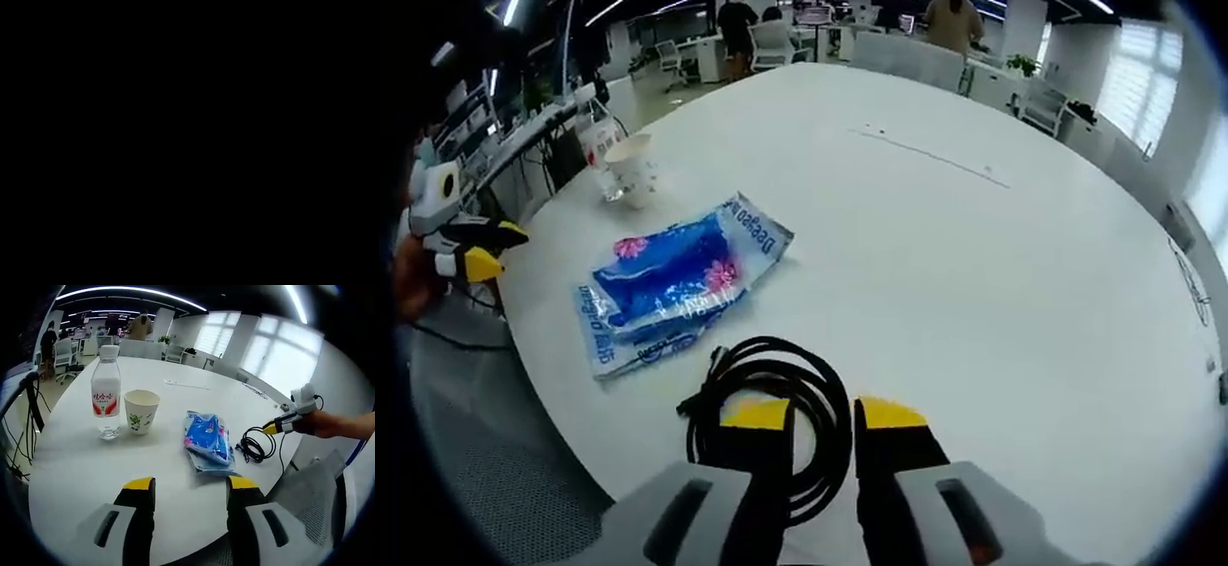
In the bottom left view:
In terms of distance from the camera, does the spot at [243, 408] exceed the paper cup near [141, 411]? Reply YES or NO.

YES

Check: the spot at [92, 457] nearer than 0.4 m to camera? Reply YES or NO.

YES

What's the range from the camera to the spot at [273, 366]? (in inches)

Maybe 79.9 in.

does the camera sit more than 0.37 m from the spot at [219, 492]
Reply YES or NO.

NO

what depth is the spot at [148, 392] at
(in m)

About 0.252 m.

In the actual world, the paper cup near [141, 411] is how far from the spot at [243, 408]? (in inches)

My estimate is 23.0 in.

